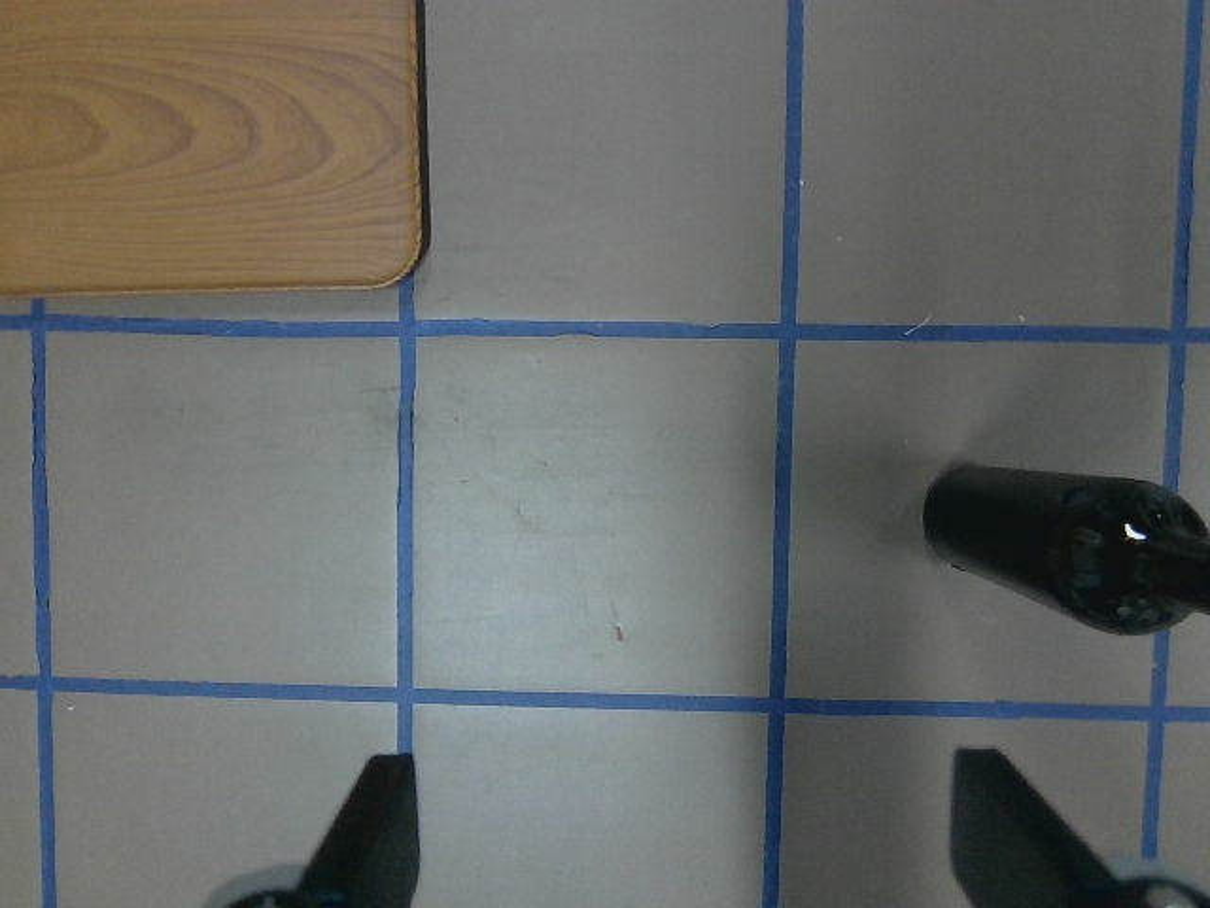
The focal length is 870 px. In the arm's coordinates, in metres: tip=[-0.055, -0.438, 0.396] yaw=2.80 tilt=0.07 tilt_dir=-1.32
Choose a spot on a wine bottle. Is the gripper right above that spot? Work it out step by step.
Wine bottle: pixel (1110, 549)
Spot straight below the gripper: (656, 519)
Gap right in the picture ≈ 0.190 m
Gap up in the picture ≈ 0.008 m (as if seen from straight overhead; perspective puts the point's pixel below the landing spot)
Picture right, in the arm's axes = (cos(yaw), sin(yaw)) = (cos(2.80), sin(2.80)) = (-0.942, 0.335)
Picture up, in the arm's axes = (-sin(yaw), cos(yaw)) = (-0.335, -0.942)
Move = gap right × picture right + gap up × picture up = 0.190 × (-0.942, 0.335) + 0.008 × (-0.335, -0.942) = (-0.182, 0.056) m
Target = tip + move = (-0.055, -0.438) + (-0.182, 0.056) = (-0.237, -0.382) m
Length of the move = √((-0.182)² + 0.056²) = 0.190 m
Lined up (within 0.02 m)? 0.190 ≥ 0.02, so no
